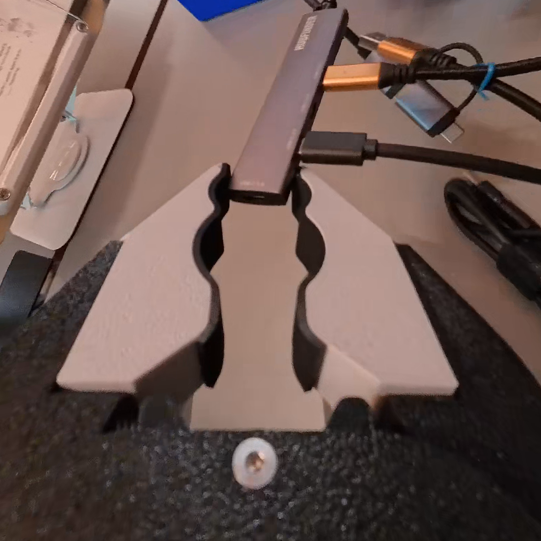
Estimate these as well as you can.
Give me the depth of the spot at (435, 82). (in cm) 25.2 cm
Give me the depth of the spot at (233, 401). (in cm) 27.6 cm
Give me the depth of the spot at (506, 330). (in cm) 20.7 cm
Give me the depth of the spot at (54, 284). (in cm) 42.2 cm
Give me the depth of the spot at (80, 395). (in cm) 6.5 cm
Give me the depth of the spot at (526, 474). (in cm) 6.0 cm
Quick one: depth of the spot at (455, 330)? (in cm) 7.8 cm
